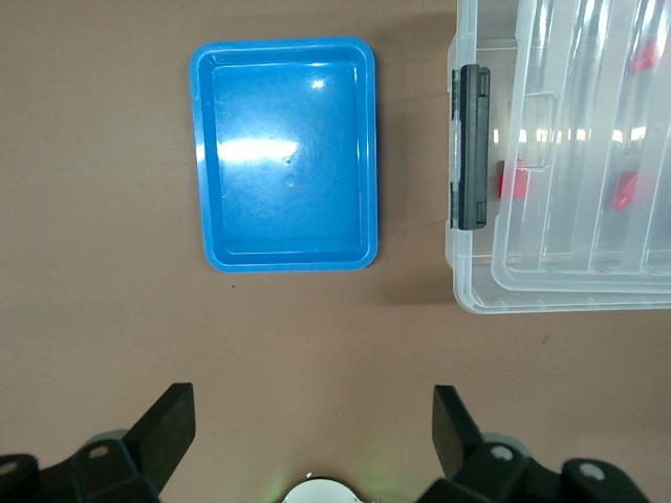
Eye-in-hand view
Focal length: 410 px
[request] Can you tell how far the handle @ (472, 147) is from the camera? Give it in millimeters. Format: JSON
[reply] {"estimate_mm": 445}
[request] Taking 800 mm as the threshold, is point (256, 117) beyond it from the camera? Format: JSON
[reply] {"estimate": false}
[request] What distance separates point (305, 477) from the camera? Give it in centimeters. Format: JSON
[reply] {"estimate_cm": 72}
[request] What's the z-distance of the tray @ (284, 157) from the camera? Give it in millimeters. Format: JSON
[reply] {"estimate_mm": 619}
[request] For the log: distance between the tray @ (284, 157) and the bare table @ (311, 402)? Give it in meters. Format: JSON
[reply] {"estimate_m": 0.41}
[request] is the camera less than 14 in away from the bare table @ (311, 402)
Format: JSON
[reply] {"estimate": false}
